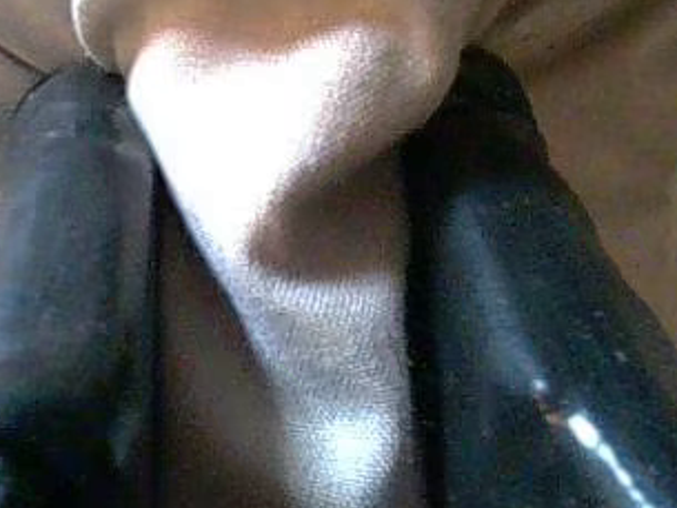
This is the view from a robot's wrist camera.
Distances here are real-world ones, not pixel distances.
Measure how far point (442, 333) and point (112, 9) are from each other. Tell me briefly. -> It comes to 3.5 cm.
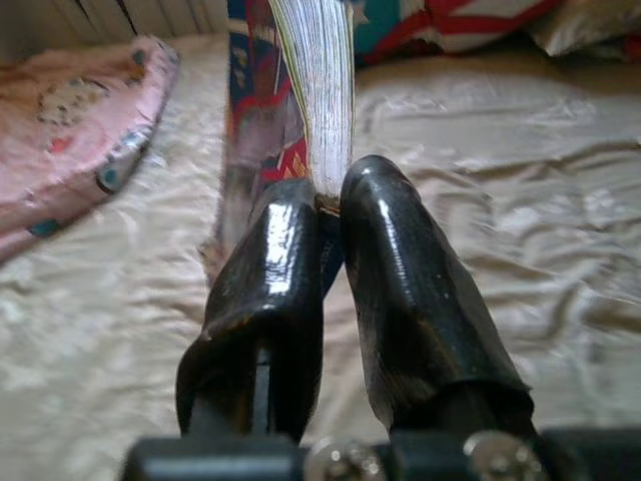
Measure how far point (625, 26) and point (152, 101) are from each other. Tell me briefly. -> It comes to 91.9 cm.
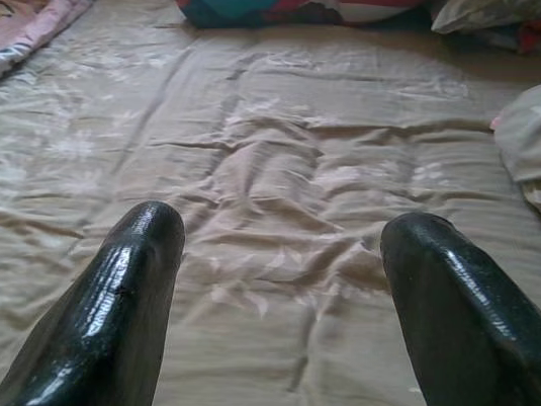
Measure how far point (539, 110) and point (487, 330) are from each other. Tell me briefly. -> It comes to 53.1 cm.
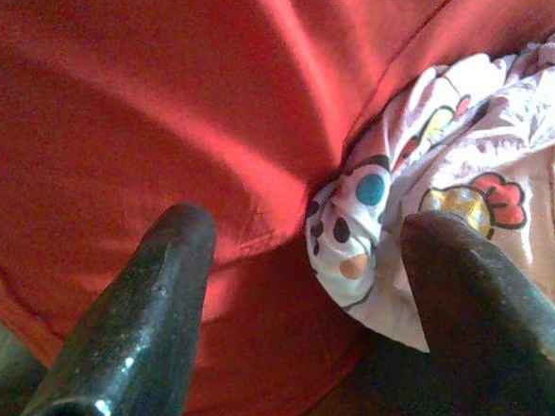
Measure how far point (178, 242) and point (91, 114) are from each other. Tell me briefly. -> It comes to 6.8 cm.
